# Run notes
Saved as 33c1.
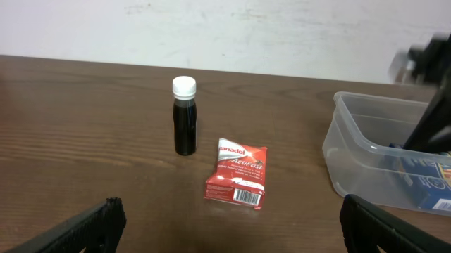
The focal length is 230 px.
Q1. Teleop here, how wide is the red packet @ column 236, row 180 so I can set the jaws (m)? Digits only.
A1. 0.062

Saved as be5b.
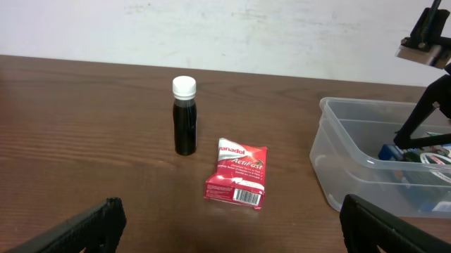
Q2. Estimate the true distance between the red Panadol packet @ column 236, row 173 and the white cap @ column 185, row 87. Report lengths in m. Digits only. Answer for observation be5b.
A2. 0.123

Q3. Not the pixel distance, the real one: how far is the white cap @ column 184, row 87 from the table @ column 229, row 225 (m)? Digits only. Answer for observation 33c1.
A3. 0.173

